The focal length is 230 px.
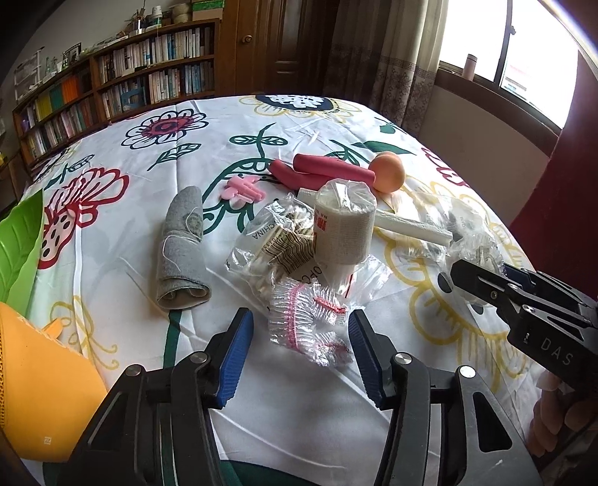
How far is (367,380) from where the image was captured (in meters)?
0.079

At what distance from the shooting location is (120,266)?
0.428 feet

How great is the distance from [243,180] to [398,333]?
175 mm

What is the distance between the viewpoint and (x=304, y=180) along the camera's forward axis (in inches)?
7.68

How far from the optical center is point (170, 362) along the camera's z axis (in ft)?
0.331

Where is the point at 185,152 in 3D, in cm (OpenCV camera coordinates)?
(-13.2, -11.6, 22.3)

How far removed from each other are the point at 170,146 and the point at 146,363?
25.3cm

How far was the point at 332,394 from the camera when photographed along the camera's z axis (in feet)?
0.339

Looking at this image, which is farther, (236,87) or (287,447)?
(236,87)

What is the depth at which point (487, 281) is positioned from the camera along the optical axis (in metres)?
0.104

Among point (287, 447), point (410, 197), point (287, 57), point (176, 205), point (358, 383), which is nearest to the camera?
point (287, 447)

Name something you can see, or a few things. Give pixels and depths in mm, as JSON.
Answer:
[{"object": "grey roll", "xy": [183, 251], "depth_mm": 122}, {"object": "counter", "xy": [336, 430], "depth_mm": 91}, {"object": "wrapped bandage roll", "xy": [344, 228], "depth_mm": 123}, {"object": "swab bag", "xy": [277, 239], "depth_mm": 144}]

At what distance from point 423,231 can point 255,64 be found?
172.5cm

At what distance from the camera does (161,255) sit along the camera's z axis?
11.7 cm

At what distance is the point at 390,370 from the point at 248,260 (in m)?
0.098

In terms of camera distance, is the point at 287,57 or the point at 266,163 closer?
the point at 266,163

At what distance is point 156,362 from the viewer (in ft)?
0.325

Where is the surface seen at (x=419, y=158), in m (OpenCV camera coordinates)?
(0.182, -0.144, 0.295)
